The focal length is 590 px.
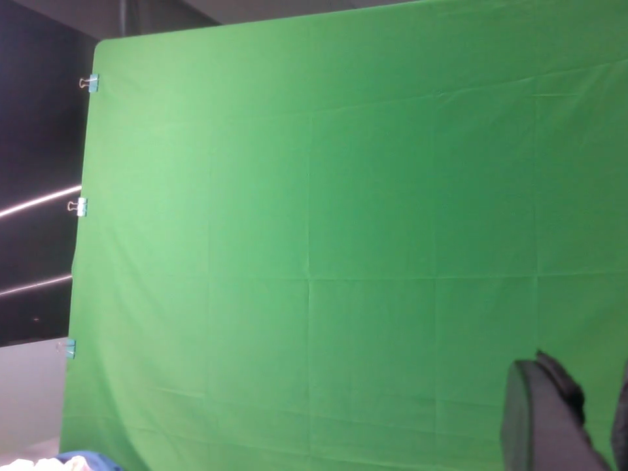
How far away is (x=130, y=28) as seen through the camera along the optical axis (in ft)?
4.020

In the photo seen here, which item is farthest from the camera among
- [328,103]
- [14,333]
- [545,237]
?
[14,333]

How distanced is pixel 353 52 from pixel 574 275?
41.1cm

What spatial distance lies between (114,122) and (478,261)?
63.2cm

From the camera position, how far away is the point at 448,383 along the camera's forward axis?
2.342 ft

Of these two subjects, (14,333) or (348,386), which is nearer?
(348,386)

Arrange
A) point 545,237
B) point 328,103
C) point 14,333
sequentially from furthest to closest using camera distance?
point 14,333 → point 328,103 → point 545,237

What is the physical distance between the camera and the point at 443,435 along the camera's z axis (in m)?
0.711

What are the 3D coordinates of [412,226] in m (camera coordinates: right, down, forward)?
(0.126, -0.012, 0.751)

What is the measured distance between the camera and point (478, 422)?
0.694 m

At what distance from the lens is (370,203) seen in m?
0.780

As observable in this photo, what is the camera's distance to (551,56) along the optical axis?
2.270 ft

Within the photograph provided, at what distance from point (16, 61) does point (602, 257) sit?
1.001 m

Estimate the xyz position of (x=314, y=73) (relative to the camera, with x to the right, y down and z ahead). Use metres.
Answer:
(0.001, -0.225, 0.834)

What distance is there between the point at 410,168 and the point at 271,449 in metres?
0.425

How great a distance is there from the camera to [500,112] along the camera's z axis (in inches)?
28.06

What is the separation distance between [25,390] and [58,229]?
0.358 metres

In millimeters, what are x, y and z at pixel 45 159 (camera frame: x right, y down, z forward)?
(-483, -136, 1128)

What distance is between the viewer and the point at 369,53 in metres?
0.800

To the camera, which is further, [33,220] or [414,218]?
[33,220]

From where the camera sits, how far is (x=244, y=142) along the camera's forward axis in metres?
0.879

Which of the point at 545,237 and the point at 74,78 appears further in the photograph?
the point at 74,78

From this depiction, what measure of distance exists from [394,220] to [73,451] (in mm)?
662
